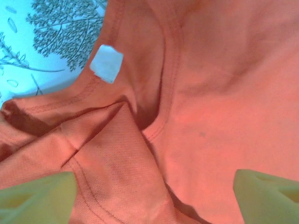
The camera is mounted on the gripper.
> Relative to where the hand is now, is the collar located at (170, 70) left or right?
right
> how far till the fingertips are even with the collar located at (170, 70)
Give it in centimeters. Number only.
9.0
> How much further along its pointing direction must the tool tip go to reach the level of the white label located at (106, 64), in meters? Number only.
0.077
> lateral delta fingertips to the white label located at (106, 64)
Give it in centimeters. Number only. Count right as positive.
-3.8
